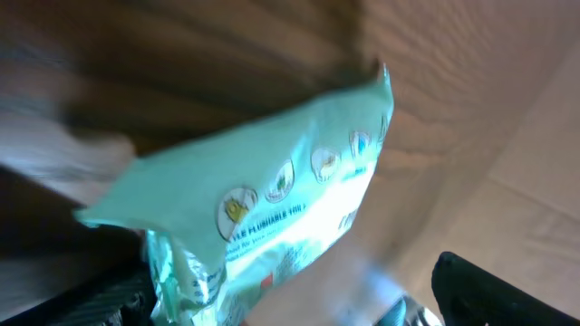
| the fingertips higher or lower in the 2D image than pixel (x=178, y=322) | higher |
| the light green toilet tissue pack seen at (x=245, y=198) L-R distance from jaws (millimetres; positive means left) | 12 |
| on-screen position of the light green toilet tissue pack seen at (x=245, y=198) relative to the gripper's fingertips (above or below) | above |
